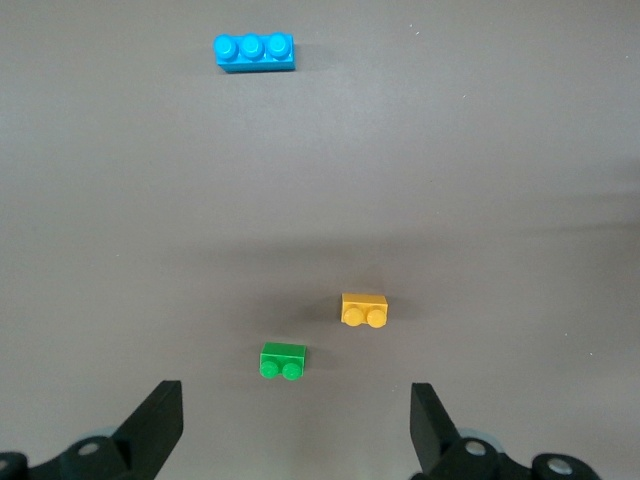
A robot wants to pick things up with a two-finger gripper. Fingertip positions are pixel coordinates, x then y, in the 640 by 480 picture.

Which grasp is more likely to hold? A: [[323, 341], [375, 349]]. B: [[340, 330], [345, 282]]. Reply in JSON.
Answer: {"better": "B", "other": "misses"}

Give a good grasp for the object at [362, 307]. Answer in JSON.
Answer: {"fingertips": [[359, 332], [367, 283]]}

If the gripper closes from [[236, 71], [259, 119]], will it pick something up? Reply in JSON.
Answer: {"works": false, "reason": "finger_hits_object"}

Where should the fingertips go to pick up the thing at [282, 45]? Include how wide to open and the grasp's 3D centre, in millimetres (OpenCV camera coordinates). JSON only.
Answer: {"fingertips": [[256, 33], [258, 76]], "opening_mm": 50, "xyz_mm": [-82, -237, 481]}

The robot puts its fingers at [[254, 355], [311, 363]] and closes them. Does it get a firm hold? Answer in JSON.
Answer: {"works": true}

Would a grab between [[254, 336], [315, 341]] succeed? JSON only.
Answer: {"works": false, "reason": "misses"}

